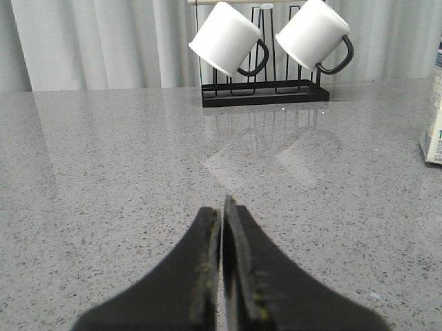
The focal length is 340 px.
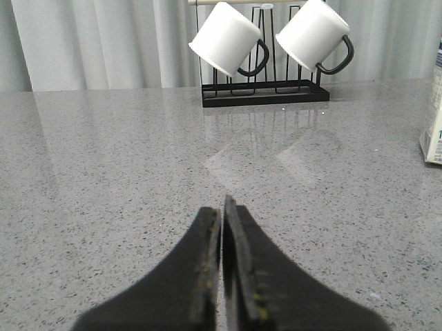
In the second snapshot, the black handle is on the right.
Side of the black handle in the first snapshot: right.
